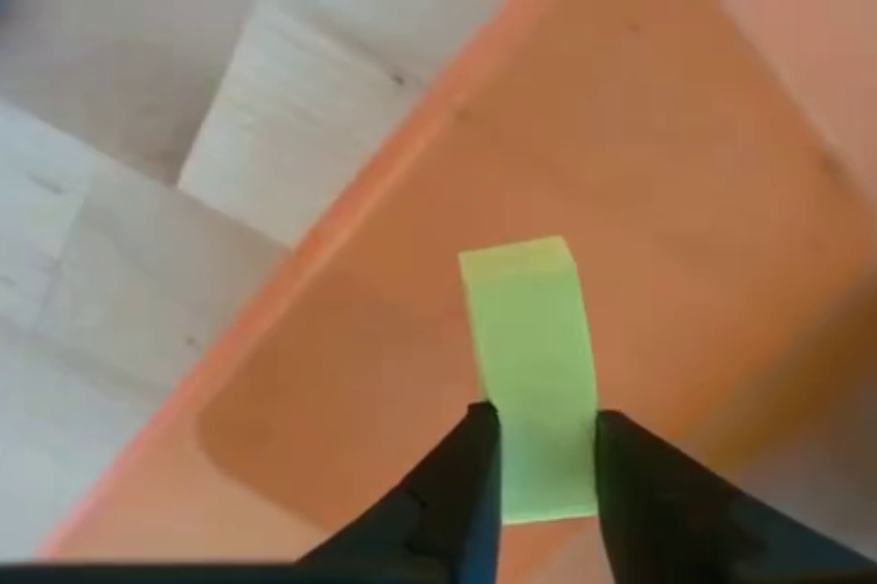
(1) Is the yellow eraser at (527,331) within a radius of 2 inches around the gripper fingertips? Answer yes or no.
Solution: Yes
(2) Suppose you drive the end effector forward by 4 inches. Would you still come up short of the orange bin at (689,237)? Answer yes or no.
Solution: No
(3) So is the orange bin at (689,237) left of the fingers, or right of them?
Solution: right
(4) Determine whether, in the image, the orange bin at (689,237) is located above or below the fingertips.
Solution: Above
